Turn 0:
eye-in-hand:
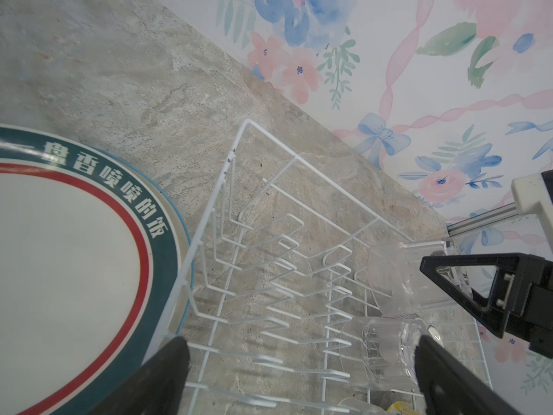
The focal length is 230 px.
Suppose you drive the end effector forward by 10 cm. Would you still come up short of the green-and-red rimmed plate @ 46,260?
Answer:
Nope
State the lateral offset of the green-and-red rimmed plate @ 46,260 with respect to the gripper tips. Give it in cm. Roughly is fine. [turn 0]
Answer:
18 cm left
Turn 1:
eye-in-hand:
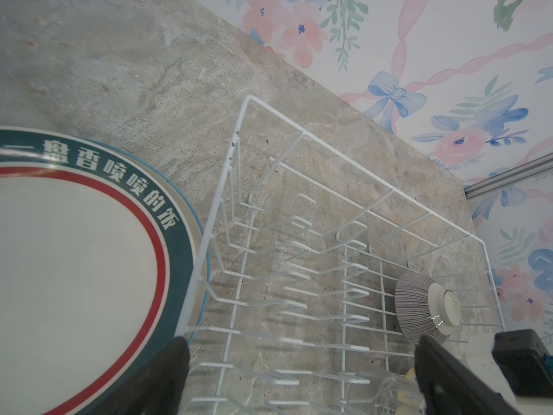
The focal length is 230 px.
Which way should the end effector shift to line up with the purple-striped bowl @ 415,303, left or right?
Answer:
Right
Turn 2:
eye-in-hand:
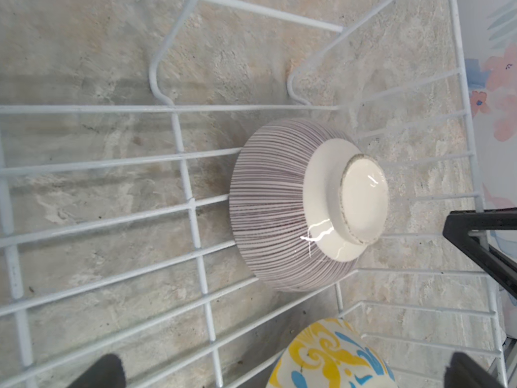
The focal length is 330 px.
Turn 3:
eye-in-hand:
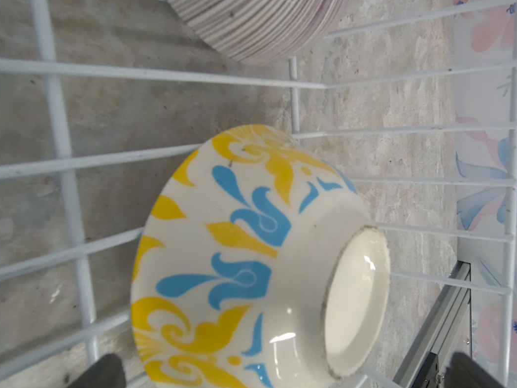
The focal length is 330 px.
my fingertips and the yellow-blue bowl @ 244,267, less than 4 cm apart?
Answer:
Yep
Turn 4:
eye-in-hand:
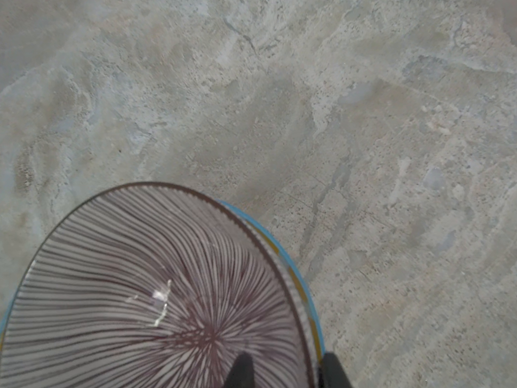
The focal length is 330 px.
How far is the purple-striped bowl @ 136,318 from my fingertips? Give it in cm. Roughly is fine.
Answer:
6 cm
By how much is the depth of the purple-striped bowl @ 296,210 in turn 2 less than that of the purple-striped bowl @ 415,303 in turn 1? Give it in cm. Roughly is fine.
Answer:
17 cm
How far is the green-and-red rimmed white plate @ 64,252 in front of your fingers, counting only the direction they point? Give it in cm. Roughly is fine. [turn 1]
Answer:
8 cm
